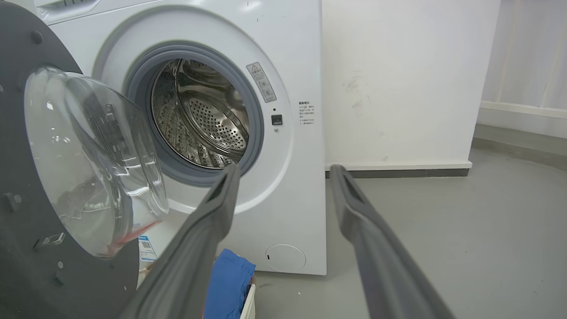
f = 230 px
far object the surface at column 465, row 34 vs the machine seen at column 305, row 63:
the surface at column 465, row 34
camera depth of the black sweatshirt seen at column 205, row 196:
black sweatshirt not found
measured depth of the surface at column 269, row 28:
40.1cm
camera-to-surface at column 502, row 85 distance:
126.5cm
